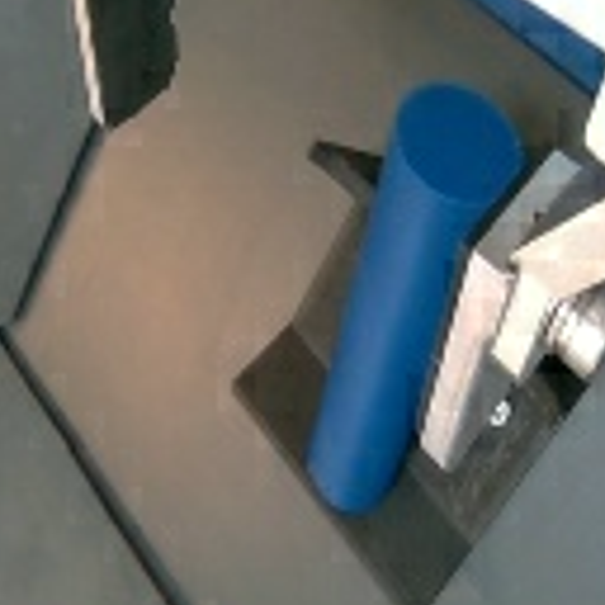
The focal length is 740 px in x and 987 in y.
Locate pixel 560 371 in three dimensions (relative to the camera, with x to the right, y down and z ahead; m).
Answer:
(0.100, 0.020, 0.295)

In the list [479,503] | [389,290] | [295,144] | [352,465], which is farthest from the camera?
[295,144]

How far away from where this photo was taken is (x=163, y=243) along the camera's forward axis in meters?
0.420

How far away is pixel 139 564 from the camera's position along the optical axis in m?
0.428

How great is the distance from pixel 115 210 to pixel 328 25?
15.1 cm

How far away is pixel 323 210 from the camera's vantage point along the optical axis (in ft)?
1.228

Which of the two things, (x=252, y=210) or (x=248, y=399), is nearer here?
(x=248, y=399)

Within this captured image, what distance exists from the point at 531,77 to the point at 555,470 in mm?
128

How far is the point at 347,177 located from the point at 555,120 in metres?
0.095

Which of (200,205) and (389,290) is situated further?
(200,205)

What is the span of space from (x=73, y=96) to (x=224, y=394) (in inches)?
6.17

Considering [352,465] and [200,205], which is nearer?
[352,465]

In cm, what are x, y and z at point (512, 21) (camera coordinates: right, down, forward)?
(7.6, -7.7, 28.3)

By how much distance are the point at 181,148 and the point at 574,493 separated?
239mm

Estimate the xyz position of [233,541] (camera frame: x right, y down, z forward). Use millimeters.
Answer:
(-39, 100, 406)

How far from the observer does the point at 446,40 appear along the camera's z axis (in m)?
0.344

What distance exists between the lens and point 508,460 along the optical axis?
1.083 ft

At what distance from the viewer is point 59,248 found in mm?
457

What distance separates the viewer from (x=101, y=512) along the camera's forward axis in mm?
436

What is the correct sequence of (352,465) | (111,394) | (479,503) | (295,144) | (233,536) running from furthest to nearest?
(111,394) → (233,536) → (295,144) → (479,503) → (352,465)

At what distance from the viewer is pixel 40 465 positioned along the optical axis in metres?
0.445

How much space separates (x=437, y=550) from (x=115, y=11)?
25.1 cm

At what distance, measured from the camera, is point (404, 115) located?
0.768 feet
